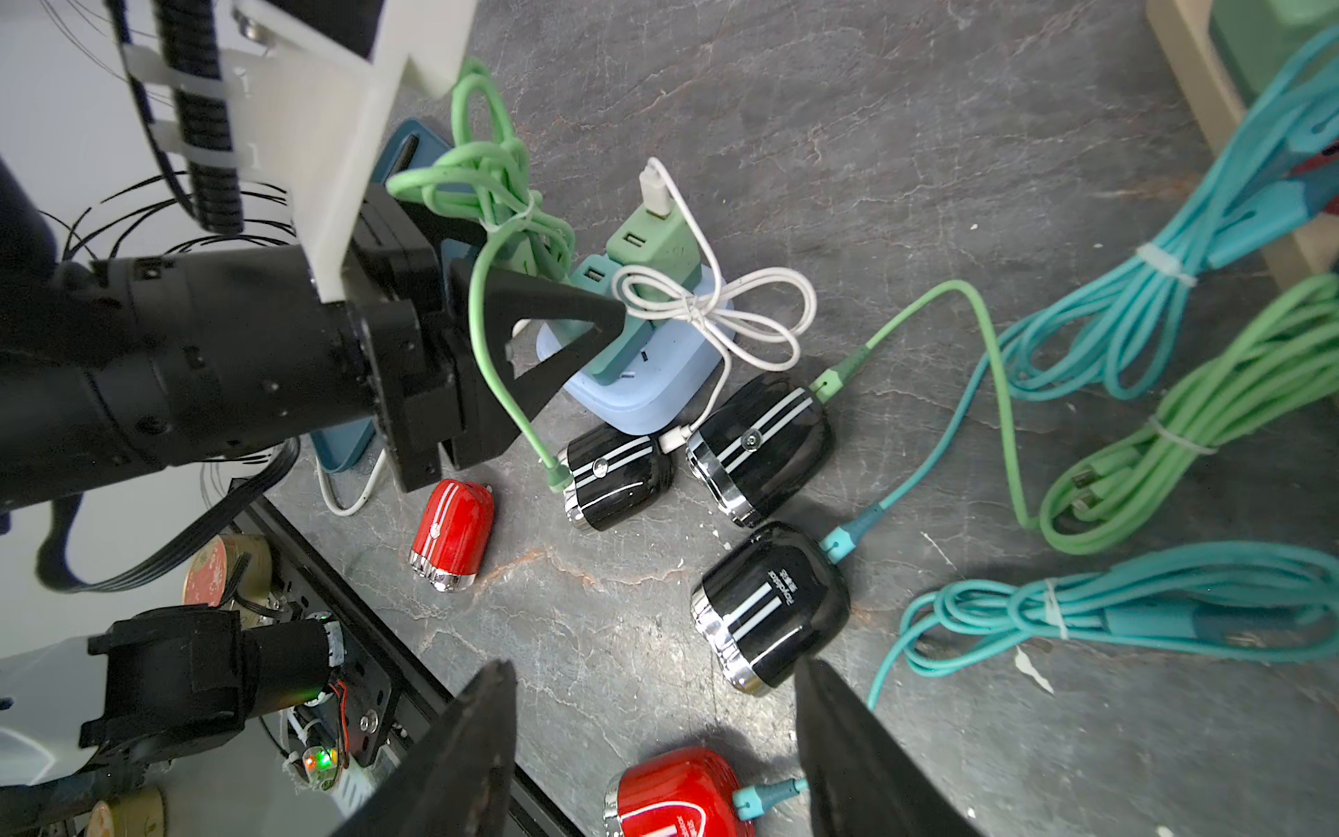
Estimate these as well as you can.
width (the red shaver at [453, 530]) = 48 mm
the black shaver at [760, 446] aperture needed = 65 mm
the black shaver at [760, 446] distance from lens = 226 mm
